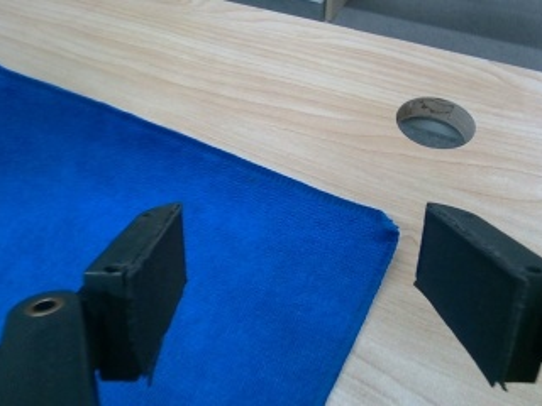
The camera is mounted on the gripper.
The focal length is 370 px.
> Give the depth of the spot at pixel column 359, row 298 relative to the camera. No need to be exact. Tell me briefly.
175 millimetres or so.
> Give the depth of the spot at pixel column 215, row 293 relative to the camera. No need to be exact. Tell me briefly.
180 millimetres or so.
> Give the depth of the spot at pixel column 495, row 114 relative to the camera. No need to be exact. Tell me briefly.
244 millimetres or so.
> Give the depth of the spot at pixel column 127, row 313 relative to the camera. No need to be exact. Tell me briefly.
67 millimetres or so.
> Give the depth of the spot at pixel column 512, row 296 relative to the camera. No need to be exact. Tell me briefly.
68 millimetres or so.
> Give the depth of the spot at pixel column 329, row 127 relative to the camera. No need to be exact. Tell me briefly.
244 millimetres or so.
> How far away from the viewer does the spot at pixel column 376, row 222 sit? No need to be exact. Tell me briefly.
195 millimetres.
